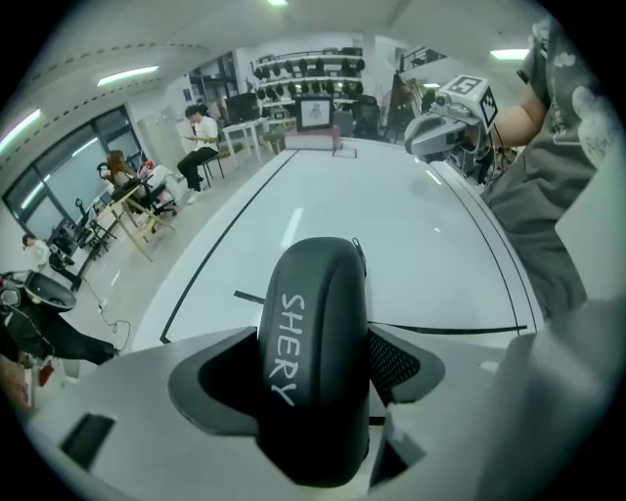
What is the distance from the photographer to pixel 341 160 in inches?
14.51

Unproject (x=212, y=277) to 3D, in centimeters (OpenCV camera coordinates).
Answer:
(-12.9, 3.3, 17.1)

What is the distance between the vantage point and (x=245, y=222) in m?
0.232

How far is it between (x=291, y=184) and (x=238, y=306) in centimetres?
25.7

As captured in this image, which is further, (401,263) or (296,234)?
(296,234)

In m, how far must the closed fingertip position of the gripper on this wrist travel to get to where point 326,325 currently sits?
0.030

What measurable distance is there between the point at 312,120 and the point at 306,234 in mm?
460

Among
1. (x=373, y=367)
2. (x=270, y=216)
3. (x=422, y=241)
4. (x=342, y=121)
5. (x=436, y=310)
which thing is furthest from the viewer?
(x=342, y=121)

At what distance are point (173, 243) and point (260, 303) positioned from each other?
88.20 inches

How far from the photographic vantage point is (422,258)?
0.160 meters

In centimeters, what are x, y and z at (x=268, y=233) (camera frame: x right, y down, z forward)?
(-6.3, -2.7, 21.0)

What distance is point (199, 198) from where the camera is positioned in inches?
83.99

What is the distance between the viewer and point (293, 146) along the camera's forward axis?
0.429 m

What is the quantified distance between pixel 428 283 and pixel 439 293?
0.65 inches

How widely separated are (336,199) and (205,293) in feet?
0.804

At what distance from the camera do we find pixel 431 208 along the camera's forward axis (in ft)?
0.718

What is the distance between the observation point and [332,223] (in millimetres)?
210

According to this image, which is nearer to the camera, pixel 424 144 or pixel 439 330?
pixel 439 330

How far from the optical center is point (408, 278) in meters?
0.147

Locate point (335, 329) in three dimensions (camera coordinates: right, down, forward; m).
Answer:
(0.015, 0.046, 0.082)

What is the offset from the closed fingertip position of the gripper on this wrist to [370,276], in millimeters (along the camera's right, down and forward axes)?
(56, -27, 44)

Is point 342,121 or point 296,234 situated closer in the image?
point 296,234

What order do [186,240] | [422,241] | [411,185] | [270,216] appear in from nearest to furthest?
1. [422,241]
2. [270,216]
3. [411,185]
4. [186,240]

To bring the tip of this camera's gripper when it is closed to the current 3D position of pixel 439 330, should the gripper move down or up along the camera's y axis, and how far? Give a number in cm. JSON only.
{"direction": "down", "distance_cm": 2.4}

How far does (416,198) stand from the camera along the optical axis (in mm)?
241

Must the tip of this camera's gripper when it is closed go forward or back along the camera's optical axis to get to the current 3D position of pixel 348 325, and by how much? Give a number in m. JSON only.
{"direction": "back", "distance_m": 0.025}

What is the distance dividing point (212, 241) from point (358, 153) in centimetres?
47.4
